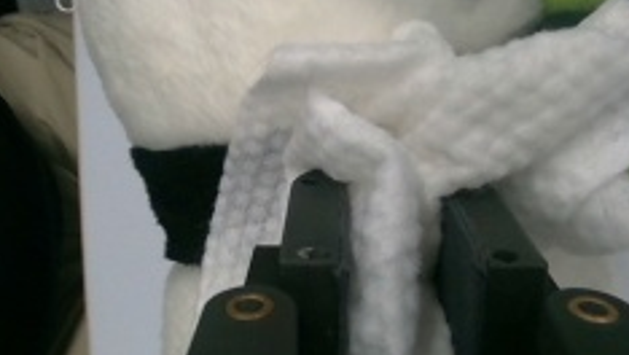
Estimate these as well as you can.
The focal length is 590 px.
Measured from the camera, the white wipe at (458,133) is 3.6 in away.
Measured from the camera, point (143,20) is 5.1 in away.
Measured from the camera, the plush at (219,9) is 5.1 in away.
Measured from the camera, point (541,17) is 5.1 in away.
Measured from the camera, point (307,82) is 3.7 in away.
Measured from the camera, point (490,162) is 3.6 in away.
